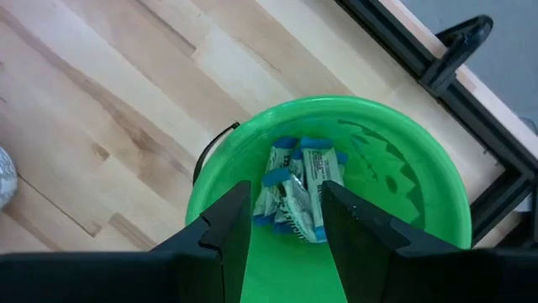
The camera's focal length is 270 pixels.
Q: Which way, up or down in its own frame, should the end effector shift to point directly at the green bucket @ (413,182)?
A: Move the gripper down.
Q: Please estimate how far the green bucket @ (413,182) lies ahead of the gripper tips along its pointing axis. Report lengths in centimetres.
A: Around 7.2 centimetres to go.
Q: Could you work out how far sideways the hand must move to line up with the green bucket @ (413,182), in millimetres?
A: About 89 millimetres to the right, I think.
